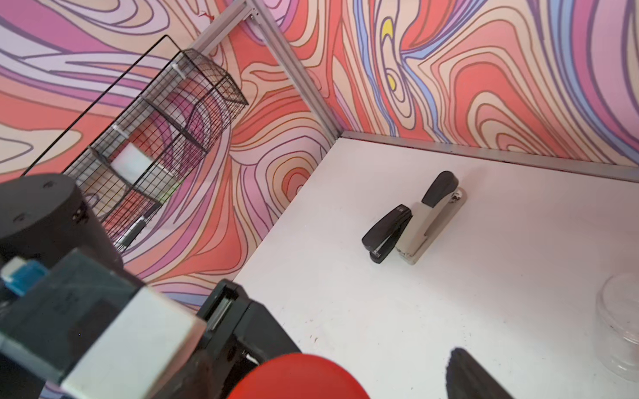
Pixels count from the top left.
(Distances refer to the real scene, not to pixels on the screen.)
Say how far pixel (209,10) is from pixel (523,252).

72.4 centimeters.

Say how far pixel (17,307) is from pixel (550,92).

54.5 centimeters.

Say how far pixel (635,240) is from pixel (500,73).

26.4 centimeters.

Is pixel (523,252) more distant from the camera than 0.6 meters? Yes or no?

No.

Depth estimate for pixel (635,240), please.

33.1 centimeters.

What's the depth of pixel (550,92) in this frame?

39.8 centimeters.

